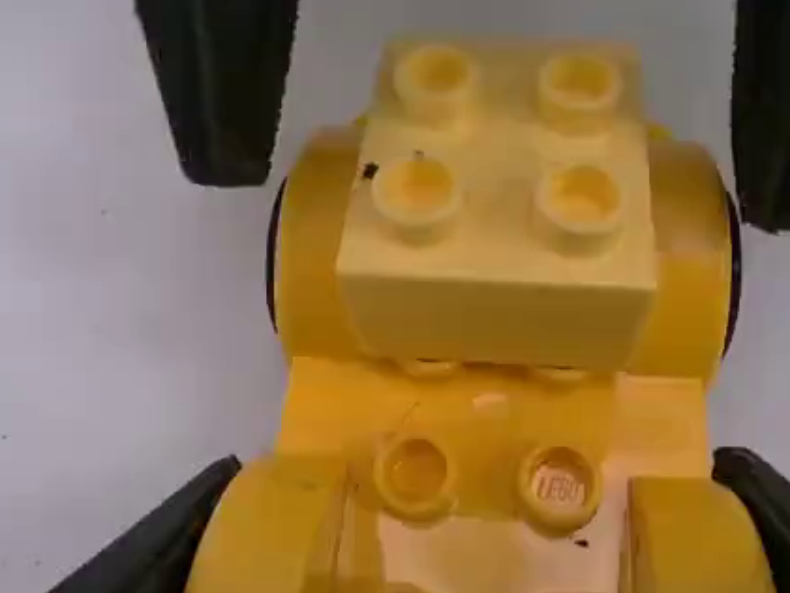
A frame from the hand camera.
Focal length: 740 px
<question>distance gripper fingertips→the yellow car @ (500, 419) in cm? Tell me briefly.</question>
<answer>The yellow car @ (500, 419) lies roughly 1.6 cm from the fingertips.</answer>
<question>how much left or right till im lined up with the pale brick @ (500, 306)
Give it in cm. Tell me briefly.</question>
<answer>Taken left-right from the claw, the pale brick @ (500, 306) is located 0.2 cm to the right.</answer>
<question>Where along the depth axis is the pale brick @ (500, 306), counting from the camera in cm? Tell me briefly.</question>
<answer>The range from the camera to the pale brick @ (500, 306) is 7.6 cm.</answer>
